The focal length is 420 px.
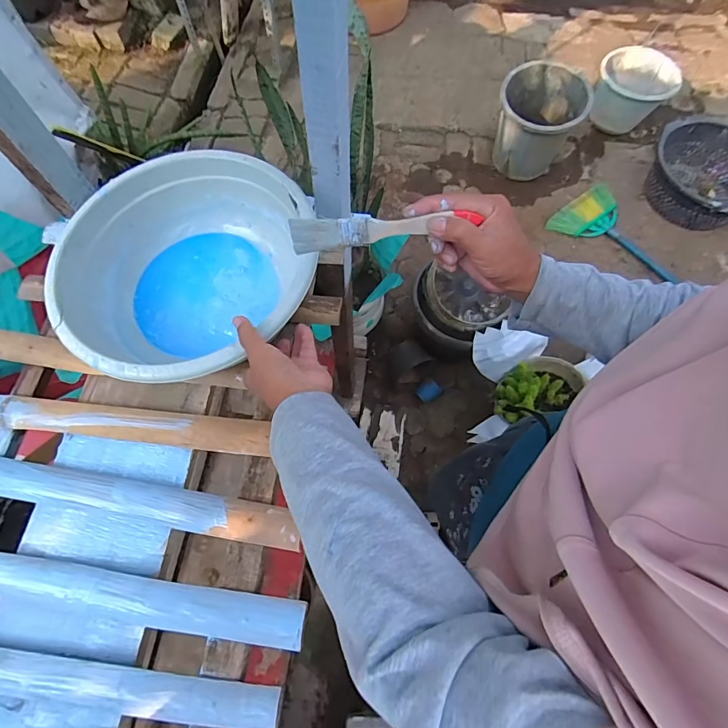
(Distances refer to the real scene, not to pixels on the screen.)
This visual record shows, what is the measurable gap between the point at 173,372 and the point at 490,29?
2537mm

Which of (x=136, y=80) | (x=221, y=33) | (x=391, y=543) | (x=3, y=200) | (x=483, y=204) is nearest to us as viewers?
(x=391, y=543)

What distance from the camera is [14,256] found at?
2.902ft

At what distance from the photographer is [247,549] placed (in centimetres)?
46.5

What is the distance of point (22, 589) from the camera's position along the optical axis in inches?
18.44

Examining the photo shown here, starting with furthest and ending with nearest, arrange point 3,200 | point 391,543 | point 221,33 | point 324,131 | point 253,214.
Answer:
1. point 221,33
2. point 3,200
3. point 253,214
4. point 324,131
5. point 391,543

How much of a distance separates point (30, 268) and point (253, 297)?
0.678 m

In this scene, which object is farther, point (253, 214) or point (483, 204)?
point (253, 214)

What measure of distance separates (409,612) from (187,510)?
0.325 metres

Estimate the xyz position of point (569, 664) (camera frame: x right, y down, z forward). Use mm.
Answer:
(95, 139, 196)

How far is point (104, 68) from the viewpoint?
1.907 meters

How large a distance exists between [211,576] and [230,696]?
536 mm

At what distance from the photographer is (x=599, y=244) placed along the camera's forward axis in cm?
155.9

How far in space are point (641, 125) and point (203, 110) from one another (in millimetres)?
1905

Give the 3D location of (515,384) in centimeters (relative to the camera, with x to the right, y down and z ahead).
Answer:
(38.8, 5.2, 107.1)

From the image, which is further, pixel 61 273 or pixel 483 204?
pixel 61 273

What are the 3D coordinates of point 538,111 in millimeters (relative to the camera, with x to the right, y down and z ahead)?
(672, -975, 1585)

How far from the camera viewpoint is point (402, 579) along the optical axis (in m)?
0.247

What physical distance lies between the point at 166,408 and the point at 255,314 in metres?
0.167

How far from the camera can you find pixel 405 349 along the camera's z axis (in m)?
1.288

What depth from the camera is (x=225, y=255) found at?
58.7 cm

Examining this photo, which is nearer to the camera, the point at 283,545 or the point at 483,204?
the point at 483,204

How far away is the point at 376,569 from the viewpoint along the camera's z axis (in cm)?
25.1
